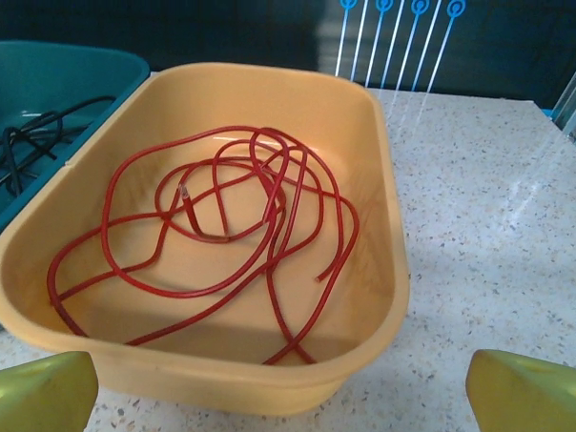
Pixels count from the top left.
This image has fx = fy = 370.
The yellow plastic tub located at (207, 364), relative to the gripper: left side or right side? left
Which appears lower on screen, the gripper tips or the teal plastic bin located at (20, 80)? the gripper tips
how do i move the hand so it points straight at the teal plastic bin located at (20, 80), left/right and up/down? left by 219mm and up by 49mm
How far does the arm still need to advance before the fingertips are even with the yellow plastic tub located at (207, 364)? ~17mm
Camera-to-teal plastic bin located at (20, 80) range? ~313mm
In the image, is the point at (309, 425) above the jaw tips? no
